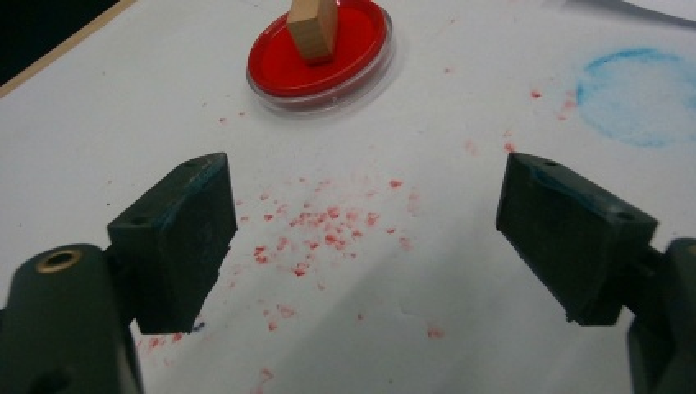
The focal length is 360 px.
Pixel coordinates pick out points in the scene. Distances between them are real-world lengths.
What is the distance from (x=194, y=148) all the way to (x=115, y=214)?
5.2 cm

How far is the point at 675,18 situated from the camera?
0.471ft

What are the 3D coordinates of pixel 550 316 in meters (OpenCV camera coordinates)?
(0.059, 0.035, 0.103)

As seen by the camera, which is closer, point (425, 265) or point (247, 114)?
point (425, 265)

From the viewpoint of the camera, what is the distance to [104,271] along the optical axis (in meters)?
0.063

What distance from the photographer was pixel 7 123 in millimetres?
274

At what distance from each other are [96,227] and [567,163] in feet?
0.708

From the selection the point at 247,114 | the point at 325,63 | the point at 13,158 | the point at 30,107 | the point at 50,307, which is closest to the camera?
the point at 50,307

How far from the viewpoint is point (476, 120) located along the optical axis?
0.147m

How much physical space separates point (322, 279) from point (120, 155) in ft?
0.516

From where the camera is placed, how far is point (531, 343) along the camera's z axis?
3.96 inches

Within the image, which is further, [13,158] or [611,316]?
[13,158]

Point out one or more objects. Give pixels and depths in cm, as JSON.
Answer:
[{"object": "little wooden block", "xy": [311, 30], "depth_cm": 15.8}, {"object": "red dish", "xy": [271, 76], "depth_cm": 18.2}]

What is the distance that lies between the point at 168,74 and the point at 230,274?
0.170 meters

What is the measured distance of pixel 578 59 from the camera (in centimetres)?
14.8

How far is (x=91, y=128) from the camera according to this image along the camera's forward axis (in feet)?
0.767

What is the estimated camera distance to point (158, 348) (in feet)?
0.438

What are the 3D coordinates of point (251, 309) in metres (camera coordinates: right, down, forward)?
(-0.036, 0.041, 0.131)
